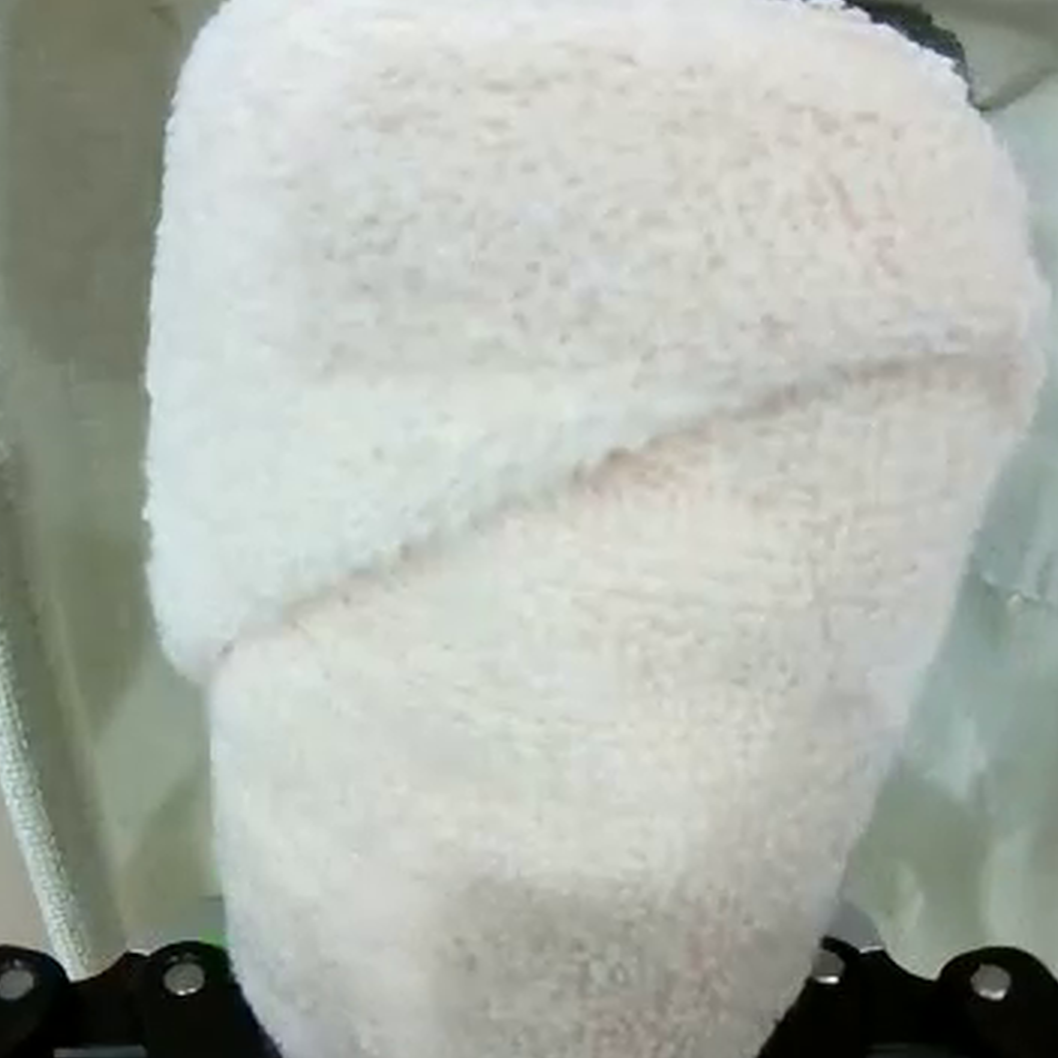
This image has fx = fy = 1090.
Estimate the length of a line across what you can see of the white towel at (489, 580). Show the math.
Physical span ≈ 6.5 cm
Opposite edges: (152, 556), (944, 613)
Span in pixels = √((944 - 152)² + (613 - 556)²) = 794 px
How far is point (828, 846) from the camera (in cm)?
8.8
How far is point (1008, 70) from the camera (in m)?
0.218
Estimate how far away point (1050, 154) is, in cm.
21.9
